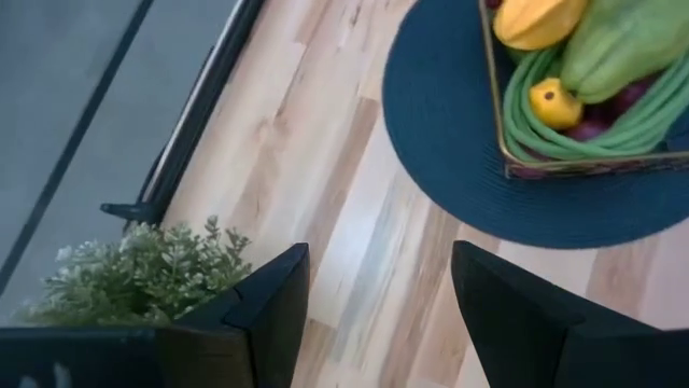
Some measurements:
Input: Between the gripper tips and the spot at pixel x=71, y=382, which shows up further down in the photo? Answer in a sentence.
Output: The spot at pixel x=71, y=382 is further down in the photo.
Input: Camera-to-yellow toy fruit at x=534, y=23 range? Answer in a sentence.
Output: In camera coordinates, the yellow toy fruit at x=534, y=23 has a depth of 12.2 in.
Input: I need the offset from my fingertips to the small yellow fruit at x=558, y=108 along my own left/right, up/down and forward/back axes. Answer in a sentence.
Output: Measured from the fingertips in the gripper frame, the small yellow fruit at x=558, y=108 lies 6.9 in right, 1.0 in up and 8.6 in forward.
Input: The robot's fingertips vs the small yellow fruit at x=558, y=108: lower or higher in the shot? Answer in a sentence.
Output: In the shot, the robot's fingertips appear lower than the small yellow fruit at x=558, y=108.
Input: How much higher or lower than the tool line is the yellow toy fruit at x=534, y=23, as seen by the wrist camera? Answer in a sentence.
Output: Aligning the fingers with the yellow toy fruit at x=534, y=23, as seen in the wrist camera, takes a vertical move of 3.8 in up.
